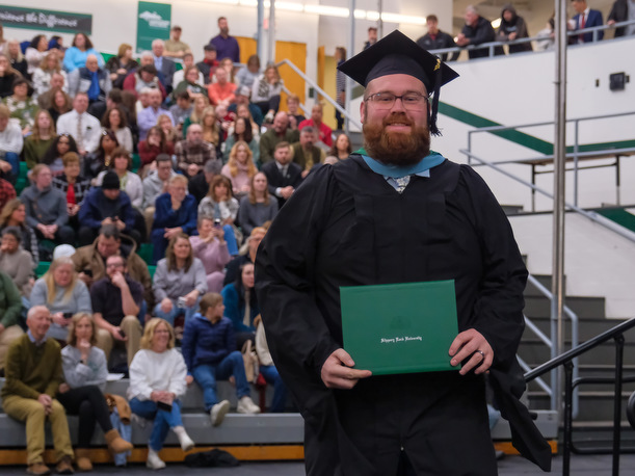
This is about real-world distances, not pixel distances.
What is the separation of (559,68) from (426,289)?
544 cm

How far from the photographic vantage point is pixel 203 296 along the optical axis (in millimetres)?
9049

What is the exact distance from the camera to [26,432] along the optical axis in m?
7.92

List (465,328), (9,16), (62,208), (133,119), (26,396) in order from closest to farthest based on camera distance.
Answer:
(465,328), (26,396), (62,208), (133,119), (9,16)

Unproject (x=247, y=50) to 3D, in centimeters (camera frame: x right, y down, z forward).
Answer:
(-143, -385, 2098)

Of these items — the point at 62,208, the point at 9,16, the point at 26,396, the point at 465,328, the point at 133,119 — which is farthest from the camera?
the point at 9,16

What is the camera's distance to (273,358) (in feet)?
9.85

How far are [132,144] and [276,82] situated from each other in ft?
10.3

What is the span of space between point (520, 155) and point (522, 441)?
37.8 feet

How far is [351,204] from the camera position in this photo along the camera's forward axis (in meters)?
2.95

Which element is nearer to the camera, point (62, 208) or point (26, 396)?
point (26, 396)

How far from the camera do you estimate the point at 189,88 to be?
1382 centimetres

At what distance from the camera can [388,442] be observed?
2.76 m

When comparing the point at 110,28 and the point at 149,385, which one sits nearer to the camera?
the point at 149,385

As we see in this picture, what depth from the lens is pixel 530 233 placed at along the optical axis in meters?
11.4

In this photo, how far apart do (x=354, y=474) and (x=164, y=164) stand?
8621 mm

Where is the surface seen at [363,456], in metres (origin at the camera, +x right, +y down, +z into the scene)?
(0.12, 0.59, 2.73)

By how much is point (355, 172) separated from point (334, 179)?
0.22 feet

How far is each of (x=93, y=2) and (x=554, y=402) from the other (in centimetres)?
1428

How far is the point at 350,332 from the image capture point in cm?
273

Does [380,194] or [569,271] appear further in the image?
[569,271]

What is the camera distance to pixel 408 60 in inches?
121

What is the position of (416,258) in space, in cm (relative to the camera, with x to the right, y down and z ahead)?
(28, 6, 286)
